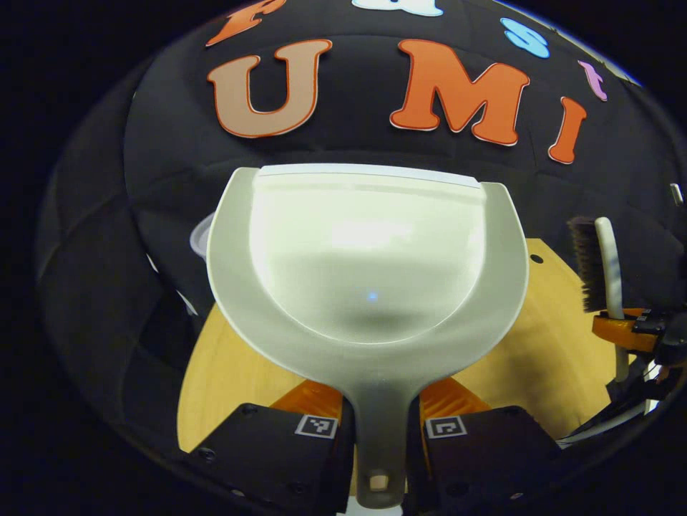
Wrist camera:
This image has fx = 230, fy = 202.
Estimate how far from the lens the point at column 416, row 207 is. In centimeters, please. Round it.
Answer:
~14 centimeters
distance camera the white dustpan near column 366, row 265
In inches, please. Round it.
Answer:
~5 inches
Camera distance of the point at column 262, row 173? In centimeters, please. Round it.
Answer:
~14 centimeters
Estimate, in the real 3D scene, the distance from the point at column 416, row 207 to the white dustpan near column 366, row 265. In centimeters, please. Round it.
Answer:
~5 centimeters
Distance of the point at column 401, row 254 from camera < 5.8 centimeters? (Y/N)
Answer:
N
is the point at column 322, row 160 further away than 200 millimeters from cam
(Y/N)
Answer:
Y
